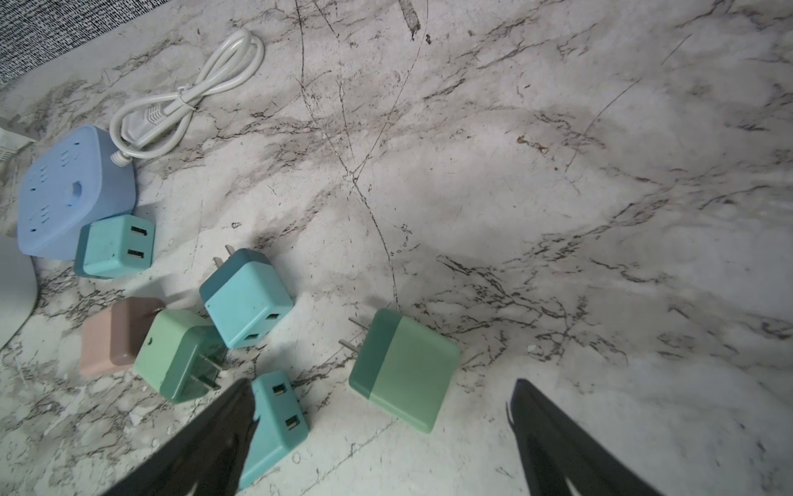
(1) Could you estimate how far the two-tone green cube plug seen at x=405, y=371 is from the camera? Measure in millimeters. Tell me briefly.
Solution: Roughly 133 mm.
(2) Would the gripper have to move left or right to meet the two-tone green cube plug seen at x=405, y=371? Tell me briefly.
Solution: From what I can see, right.
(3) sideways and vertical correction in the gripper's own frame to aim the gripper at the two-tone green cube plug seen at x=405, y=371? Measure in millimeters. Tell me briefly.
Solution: It's 11 mm to the right and 26 mm down.
